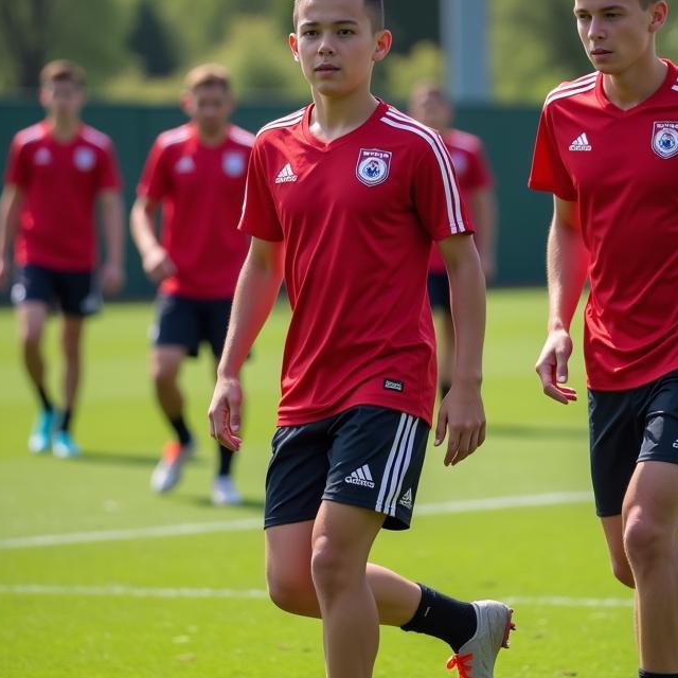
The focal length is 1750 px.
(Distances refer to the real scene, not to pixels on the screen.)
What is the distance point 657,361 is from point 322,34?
134cm

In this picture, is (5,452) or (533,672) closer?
(533,672)

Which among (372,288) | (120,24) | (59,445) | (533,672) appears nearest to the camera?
(372,288)

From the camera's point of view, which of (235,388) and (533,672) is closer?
(235,388)

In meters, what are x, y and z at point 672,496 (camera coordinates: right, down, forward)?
(0.92, 0.44, 4.82)

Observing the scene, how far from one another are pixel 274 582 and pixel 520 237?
2865 centimetres

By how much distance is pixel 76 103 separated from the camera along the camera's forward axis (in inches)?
486

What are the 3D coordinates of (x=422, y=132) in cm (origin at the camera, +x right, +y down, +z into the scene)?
(23, -58, 493)

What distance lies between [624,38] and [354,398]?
4.30 ft

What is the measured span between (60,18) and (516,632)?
6778 cm

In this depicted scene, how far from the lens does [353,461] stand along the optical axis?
186 inches

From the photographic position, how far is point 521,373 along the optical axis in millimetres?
17284

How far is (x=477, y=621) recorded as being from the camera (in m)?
5.24

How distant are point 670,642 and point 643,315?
3.07ft

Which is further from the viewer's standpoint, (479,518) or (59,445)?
(59,445)

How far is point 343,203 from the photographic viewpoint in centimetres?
486

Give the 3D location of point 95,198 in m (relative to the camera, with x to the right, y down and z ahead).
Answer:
(-1.79, -1.04, 12.99)

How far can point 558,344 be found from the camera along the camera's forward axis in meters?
5.18

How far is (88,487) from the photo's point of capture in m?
10.6

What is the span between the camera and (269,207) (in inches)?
203

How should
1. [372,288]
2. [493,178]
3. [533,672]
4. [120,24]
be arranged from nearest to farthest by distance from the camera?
[372,288] → [533,672] → [493,178] → [120,24]

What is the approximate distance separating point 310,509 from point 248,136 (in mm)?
5876

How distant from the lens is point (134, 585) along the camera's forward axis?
7.71 meters
